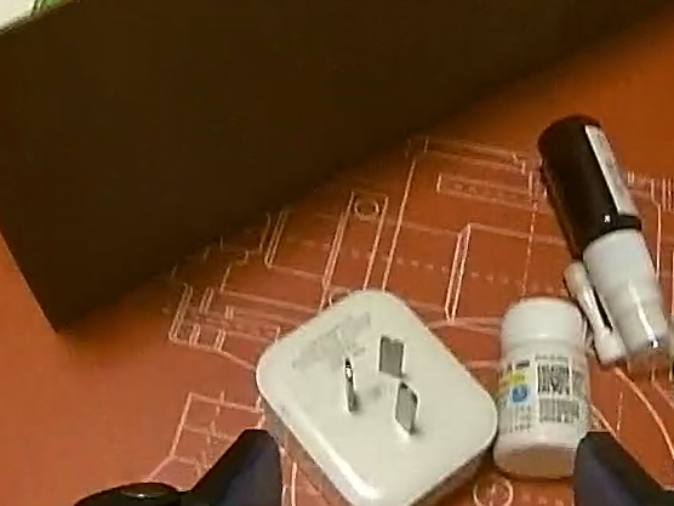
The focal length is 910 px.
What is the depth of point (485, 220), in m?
0.31
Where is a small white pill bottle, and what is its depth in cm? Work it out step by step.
Location: (542, 331)
Endpoints: (541, 478), (545, 297)
Size in pixels = √((545 − 541)² + (478 − 297)²) = 181 px
Physical size ≈ 5.3 cm
Distance from the camera = focal length × physical size / size in pixels = 910 × 5.3 / 181 = 26.6 cm
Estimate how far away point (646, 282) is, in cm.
28.0
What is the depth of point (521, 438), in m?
0.24
